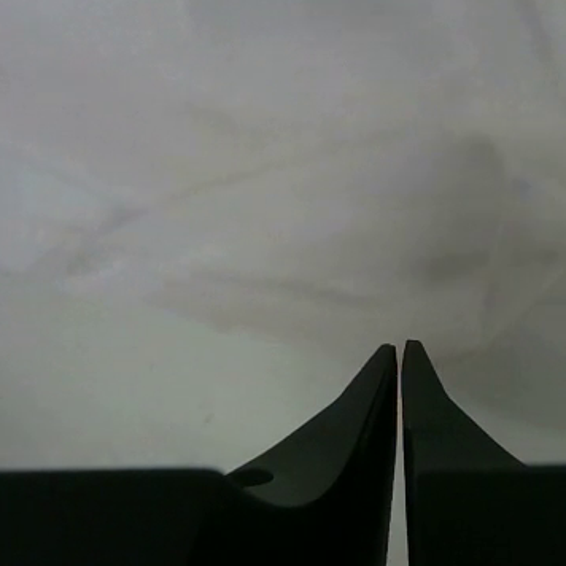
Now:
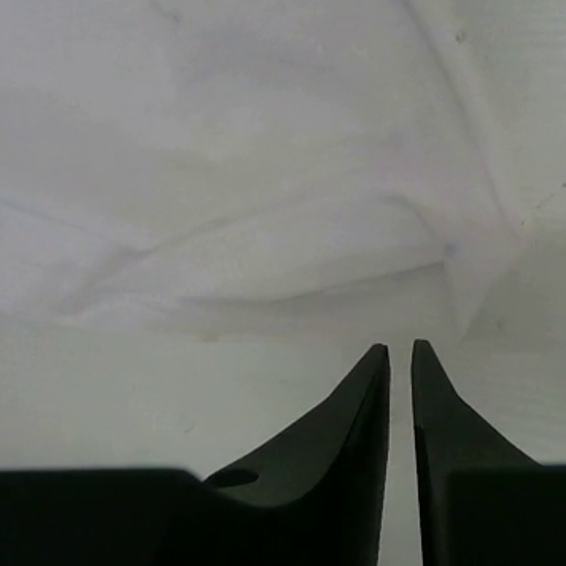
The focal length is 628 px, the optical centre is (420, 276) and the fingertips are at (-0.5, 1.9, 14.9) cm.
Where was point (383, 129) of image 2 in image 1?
[441, 69]
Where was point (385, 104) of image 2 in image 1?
[443, 36]
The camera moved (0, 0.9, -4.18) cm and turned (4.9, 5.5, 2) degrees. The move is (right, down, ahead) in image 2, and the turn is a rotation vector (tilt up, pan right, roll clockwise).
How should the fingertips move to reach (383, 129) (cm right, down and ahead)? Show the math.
Same point in image 1: (441, 69)
Lens distortion: small
Corrected for the turn = (441, 69) rotated by (-4.9, -5.5, -2) degrees = (375, 127)
Parallax in x = 375 - 383 = -8 px, too small to triangulate
Depth by eye ≈ 19.6 cm
Right of the camera = (x - centre x) * depth / focal length = (383 - 420) * 19.6 / 628 = -1.2 cm
Down from the camera = (y - centre y) * depth / focal length = (129 - 276) * 19.6 / 628 = -4.6 cm
From the fingertips = (right, down, depth) - fingertips = (-1.2, -4.6, 19.6) - (-0.5, 1.9, 14.9) = (-0.7, -6.5, 4.7) cm
Is that point where the fingertips would close? no
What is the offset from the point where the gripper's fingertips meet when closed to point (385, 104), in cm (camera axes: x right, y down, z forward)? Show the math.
Same point in image 1: (443, 36)
Lens distortion: small
Corrected for the turn = (443, 36) rotated by (-4.9, -5.5, -2) degrees = (376, 96)
Parallax in x = 376 - 385 = -9 px, too small to triangulate
Depth by eye ≈ 19.5 cm
Right of the camera = (x - centre x) * depth / focal length = (385 - 420) * 19.5 / 628 = -1.1 cm
Down from the camera = (y - centre y) * depth / focal length = (104 - 276) * 19.5 / 628 = -5.3 cm
From the fingertips = (right, down, depth) - fingertips = (-1.1, -5.3, 19.5) - (-0.5, 1.9, 14.9) = (-0.6, -7.2, 4.6) cm
Is that point where the fingertips would close? no
